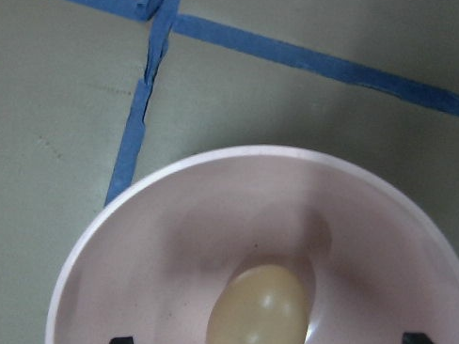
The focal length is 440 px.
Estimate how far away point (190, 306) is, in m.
0.21
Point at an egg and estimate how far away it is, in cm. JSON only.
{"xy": [259, 318], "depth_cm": 18.2}
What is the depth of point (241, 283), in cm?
19.1
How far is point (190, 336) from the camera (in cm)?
21.4
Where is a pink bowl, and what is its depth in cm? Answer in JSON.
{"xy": [146, 273], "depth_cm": 19.7}
